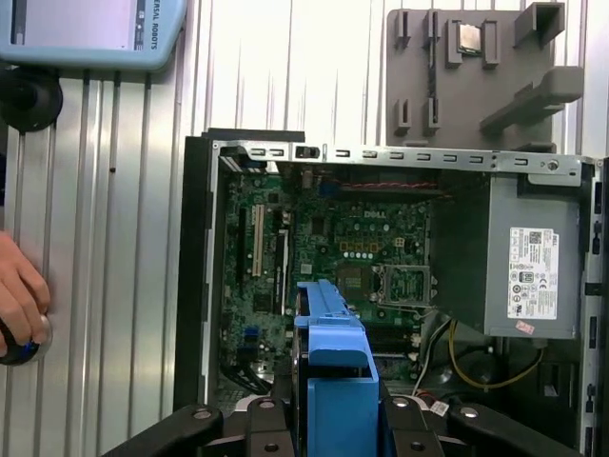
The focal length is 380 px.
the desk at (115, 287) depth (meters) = 0.48
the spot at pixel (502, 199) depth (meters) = 0.32
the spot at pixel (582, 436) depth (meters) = 0.31
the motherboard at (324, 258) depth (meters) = 0.46
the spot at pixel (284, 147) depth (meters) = 0.31
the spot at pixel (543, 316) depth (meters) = 0.32
